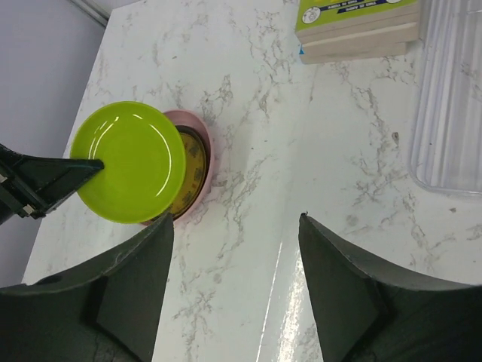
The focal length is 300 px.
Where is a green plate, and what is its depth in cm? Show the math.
Position in the image: (138, 143)
Edges: (117, 102), (142, 221)
Size in pixels = sqrt((142 - 117)**2 + (221 - 102)**2) = 122 px
Actual size ~ 15.2 cm
Distance = focal length * actual size / size in pixels = 300 * 15.2 / 122 = 37.4 cm
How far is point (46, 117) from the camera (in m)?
0.707
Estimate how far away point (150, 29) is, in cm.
64.2
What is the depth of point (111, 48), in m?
0.707
